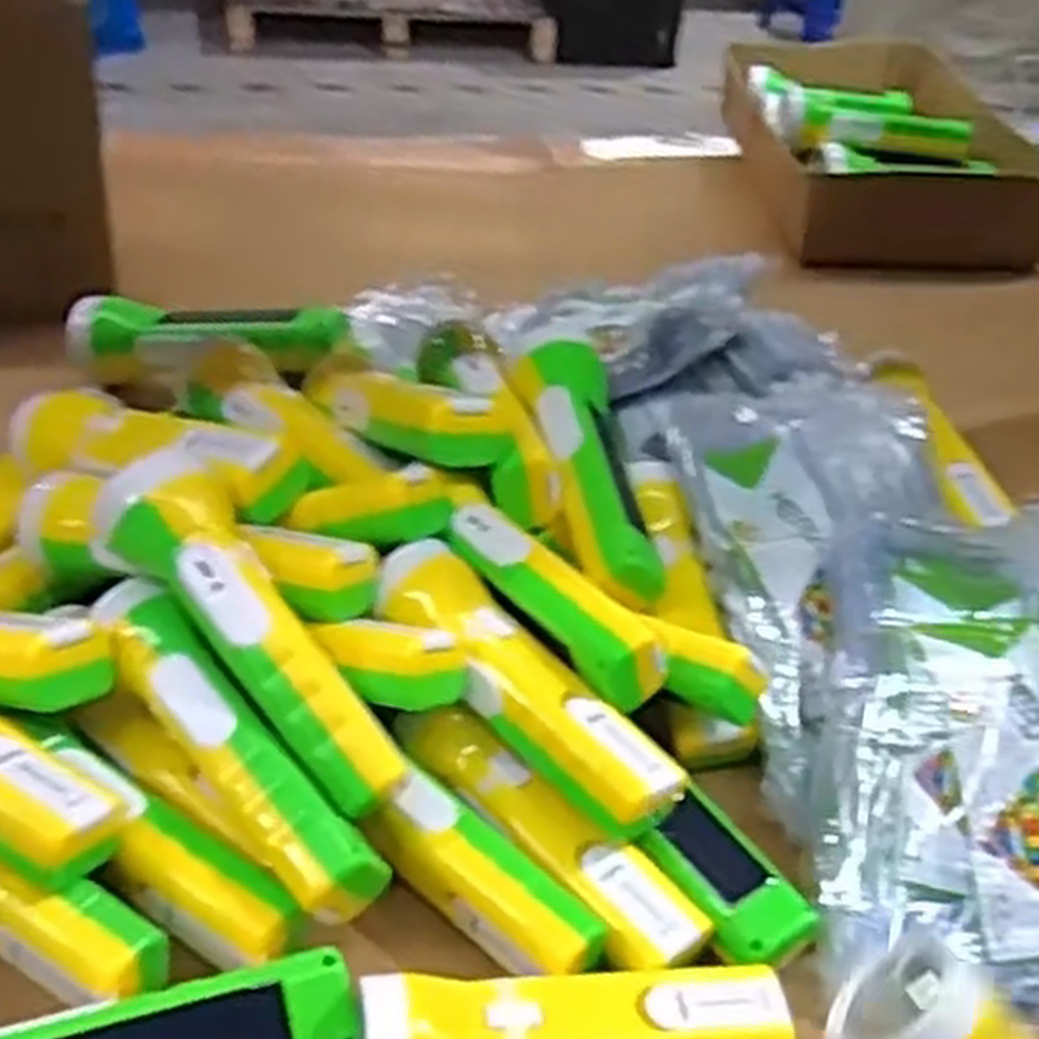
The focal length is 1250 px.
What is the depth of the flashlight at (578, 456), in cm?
64.5
